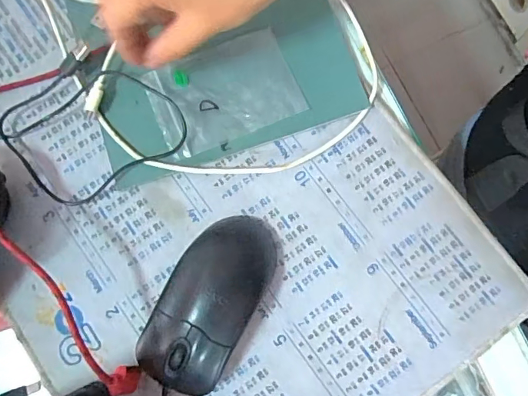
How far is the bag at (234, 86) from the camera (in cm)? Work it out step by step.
Endpoints: (157, 124), (289, 66)
True size ~ 10.2 cm
Apparent size = sqrt((289 - 157)**2 + (124 - 66)**2) = 144 px
Focal length ~ 450 px
Distance = focal length * true size / apparent size = 450 * 10.2 / 144 = 31.9 cm
